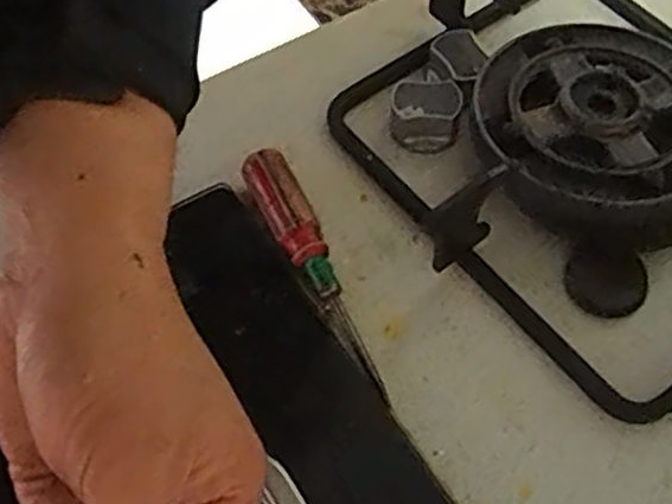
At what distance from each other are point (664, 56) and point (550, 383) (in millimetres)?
187

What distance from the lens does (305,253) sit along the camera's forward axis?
0.37 m

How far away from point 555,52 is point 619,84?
0.04m

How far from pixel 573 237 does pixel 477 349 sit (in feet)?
0.23

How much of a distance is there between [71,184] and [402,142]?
0.733 feet

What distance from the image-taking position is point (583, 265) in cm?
35.8

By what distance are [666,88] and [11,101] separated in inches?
11.88

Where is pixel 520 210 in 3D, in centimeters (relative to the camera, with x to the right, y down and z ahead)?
(8.8, -2.0, 36.3)

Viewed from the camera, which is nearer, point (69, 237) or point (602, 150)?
point (69, 237)

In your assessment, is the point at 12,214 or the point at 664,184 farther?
the point at 664,184

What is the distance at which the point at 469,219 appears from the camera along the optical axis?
35.3 centimetres

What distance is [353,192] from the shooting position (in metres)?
0.41

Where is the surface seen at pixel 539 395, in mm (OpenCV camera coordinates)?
(92, 64, 342)

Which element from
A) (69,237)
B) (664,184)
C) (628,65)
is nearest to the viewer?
(69,237)

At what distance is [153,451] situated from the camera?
209 mm

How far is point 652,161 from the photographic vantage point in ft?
1.17

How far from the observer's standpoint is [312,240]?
372mm

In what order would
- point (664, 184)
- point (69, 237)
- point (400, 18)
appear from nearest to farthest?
1. point (69, 237)
2. point (664, 184)
3. point (400, 18)

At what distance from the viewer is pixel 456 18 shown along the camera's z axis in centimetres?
44.1

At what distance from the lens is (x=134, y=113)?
0.800ft

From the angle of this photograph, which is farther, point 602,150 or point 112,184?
point 602,150

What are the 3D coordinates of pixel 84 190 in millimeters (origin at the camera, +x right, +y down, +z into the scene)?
(-73, -18, 235)

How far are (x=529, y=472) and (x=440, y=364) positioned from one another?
0.06m
